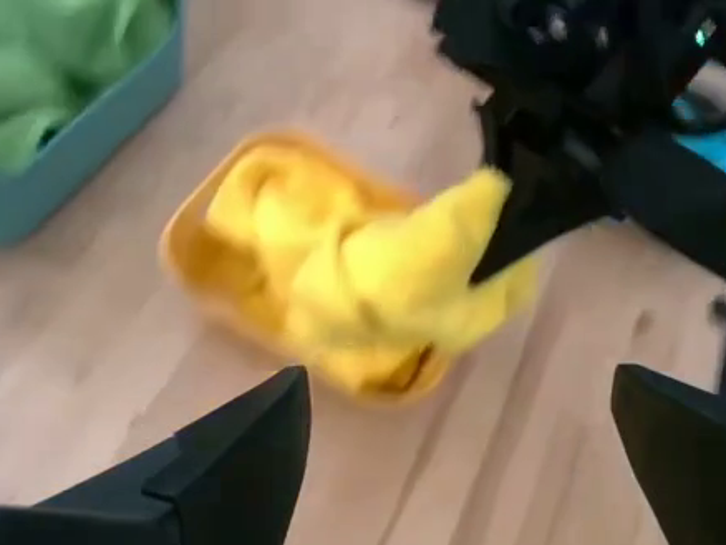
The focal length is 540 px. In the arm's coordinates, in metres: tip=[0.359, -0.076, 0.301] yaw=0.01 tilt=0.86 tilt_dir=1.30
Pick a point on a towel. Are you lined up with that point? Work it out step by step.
Towel: pixel (375, 267)
Going straight down, the gripper lands at: (293, 519)
Gap right in the image ≈ 0.005 m
Gap up in the image ≈ 0.089 m
Image right, in the arm's axes = (cos(yaw), sin(yaw)) = (cos(0.01), sin(0.01)) = (1.000, 0.010)
Image up, in the arm's axes = (-sin(yaw), cos(yaw)) = (-0.010, 1.000)
Move = gap right * image right + gap up * image up = 0.005 * (1.000, 0.010) + 0.089 * (-0.010, 1.000) = (0.004, 0.089) m
Target = tip + move = (0.359, -0.076) + (0.004, 0.089) = (0.363, 0.013) m
Length of the move = sqrt(0.004^2 + 0.089^2) = 0.089 m
Lined up (within 0.02 m)? 0.089 >= 0.02, so no
